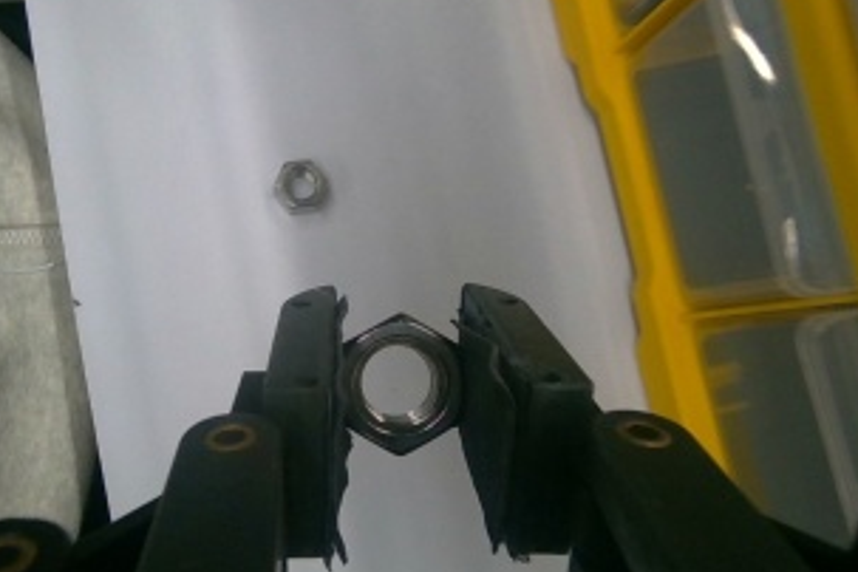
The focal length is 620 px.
Give me the width of the hex nut seen at (301, 182), please. Give it in inches. Return JSON.
=> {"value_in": 0.9}
Guess how far the steel nut seen at (397, 429) is from the lens. Give it in inches. Return JSON.
=> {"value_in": 3.5}
